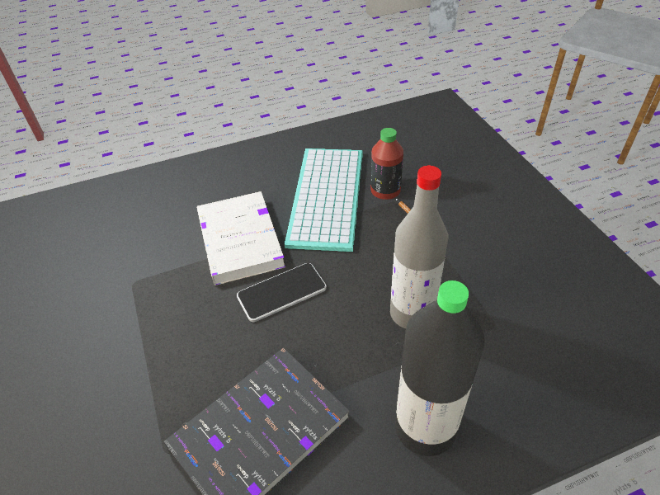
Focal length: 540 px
The bottle at pixel (419, 251) or the book at pixel (239, 238), which one's closer?
the bottle
Let me know the depth of the spot at pixel (608, 487). [cm] No need to be exact. Don't use digits.
one hundred forty-six centimetres
What is the true 3D distance from the bottle at pixel (419, 251) to the book at pixel (239, 238), in cm? No need to be exact. Don't use digits.
thirty-nine centimetres
Depth estimate for the spot at pixel (351, 486), please. [cm] No need to be exact. Don't use digits.
seventy-two centimetres
hey which is further back, the spot at pixel (499, 304) or the spot at pixel (601, 141)
the spot at pixel (601, 141)
Distance of the spot at pixel (393, 388) from the lens, in cm? No need to be exact. Don't use digits.
eighty-two centimetres
Of the spot at pixel (466, 417) and the spot at pixel (589, 294), which sits deeper in the scene?
the spot at pixel (589, 294)
